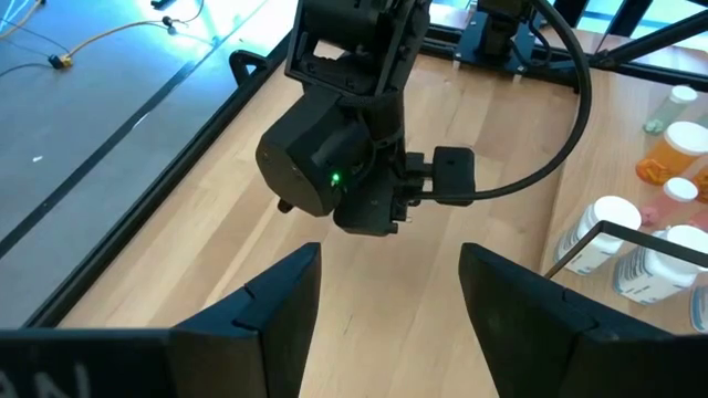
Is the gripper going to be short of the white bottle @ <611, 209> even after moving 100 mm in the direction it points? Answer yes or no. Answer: Yes
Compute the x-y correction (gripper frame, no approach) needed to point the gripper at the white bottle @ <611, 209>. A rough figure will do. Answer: Right: 22 cm / down: 6 cm
